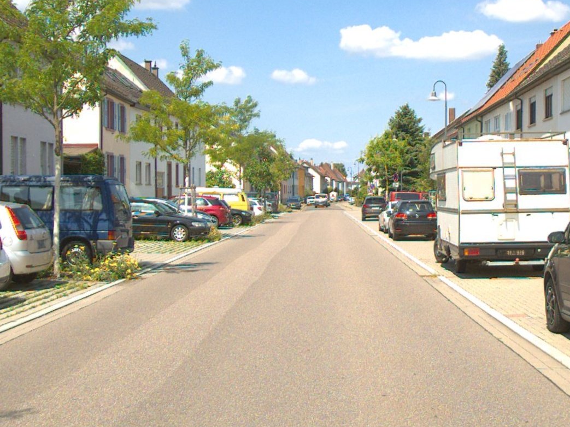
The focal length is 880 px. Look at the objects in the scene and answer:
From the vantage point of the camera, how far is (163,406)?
6719 mm

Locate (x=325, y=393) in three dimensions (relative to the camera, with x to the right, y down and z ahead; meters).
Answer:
(0.33, 1.40, 7.20)

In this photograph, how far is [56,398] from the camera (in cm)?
711

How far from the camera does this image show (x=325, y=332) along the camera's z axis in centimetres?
1015

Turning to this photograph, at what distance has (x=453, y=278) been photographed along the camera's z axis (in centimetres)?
1698

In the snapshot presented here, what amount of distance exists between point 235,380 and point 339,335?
2785 millimetres

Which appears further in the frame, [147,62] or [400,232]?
[147,62]

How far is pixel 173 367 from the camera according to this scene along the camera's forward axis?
27.1ft

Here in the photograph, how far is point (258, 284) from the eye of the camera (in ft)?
52.9

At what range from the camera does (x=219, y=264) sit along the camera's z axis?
21261mm

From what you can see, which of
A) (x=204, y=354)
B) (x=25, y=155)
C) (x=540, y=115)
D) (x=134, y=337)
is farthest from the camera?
(x=540, y=115)

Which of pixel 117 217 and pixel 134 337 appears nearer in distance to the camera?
pixel 134 337

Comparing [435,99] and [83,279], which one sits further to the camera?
[435,99]

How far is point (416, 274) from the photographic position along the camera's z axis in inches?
707

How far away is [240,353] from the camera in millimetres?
8933

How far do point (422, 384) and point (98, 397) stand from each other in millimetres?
2621

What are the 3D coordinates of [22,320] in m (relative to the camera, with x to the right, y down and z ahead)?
(-3.42, 1.34, 11.82)

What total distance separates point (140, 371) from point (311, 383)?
164 cm

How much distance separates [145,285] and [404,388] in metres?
9.84

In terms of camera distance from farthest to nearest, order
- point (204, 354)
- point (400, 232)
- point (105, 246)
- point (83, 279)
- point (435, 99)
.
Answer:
point (435, 99) → point (400, 232) → point (105, 246) → point (83, 279) → point (204, 354)

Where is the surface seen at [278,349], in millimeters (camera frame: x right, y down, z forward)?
(-61, 1325, 9045)

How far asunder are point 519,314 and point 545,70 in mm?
29595

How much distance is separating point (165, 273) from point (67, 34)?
16.9 feet
